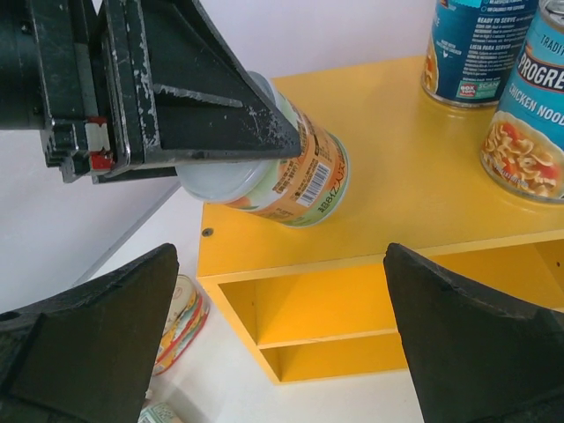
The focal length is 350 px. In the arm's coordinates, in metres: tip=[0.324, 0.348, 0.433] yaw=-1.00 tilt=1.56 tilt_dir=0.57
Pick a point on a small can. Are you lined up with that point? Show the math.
Small can: pixel (477, 34)
Spot straight below the gripper: (323, 409)
Gap right in the image: about 0.150 m
Gap up in the image: about 0.187 m
Image right, in the arm's axes = (cos(yaw), sin(yaw)) = (cos(-1.00), sin(-1.00)) = (0.540, -0.841)
Image up, in the arm's axes = (-sin(yaw), cos(yaw)) = (0.841, 0.540)
Move = gap right * image right + gap up * image up = 0.150 * (0.540, -0.841) + 0.187 * (0.841, 0.540) = (0.238, -0.025) m
Goal = tip + move = (0.324, 0.348) + (0.238, -0.025) = (0.562, 0.323) m
Distance to move = sqrt(0.238^2 + (-0.025)^2) = 0.239 m
Lined up (within 0.02 m)? 0.239 >= 0.02, so no
